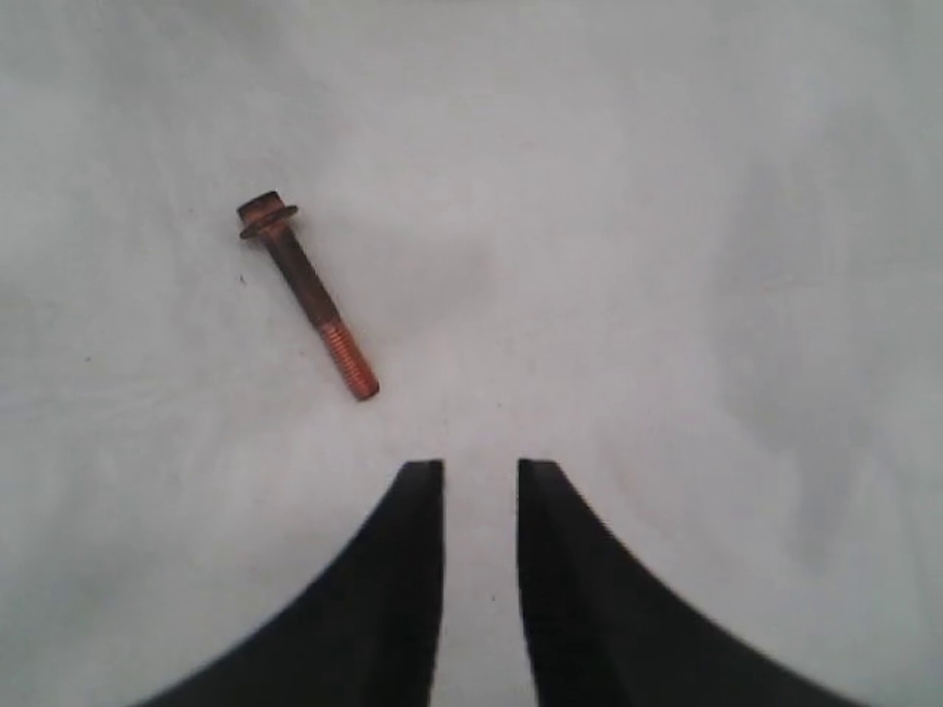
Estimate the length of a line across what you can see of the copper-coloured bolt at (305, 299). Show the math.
Actual span ≈ 6.7 cm
Opposite edges: (257, 197), (344, 382)
Span in the image = √((344 − 257)² + (382 − 197)²) = 204 px
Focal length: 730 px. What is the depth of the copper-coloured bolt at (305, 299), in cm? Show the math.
Distance from the camera = focal length × actual span / span in the image = 730 × 6.7 / 204 = 24.0 cm
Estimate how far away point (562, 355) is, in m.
0.291
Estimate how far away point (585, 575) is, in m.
0.081
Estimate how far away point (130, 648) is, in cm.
20.8
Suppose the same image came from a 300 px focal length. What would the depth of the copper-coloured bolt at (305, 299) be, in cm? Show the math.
Distance from the camera = focal length × actual span / span in the image = 300 × 6.7 / 204 = 9.9 cm
